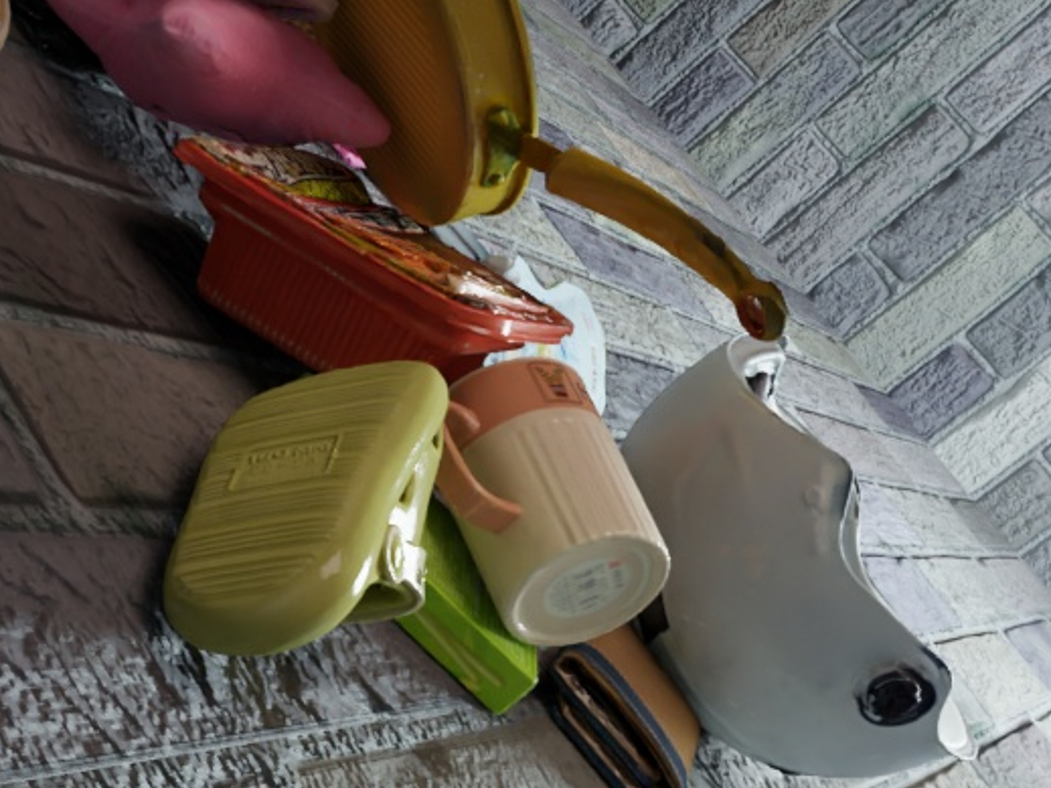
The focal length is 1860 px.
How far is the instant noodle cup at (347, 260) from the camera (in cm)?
90.3
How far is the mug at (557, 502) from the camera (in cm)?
82.7
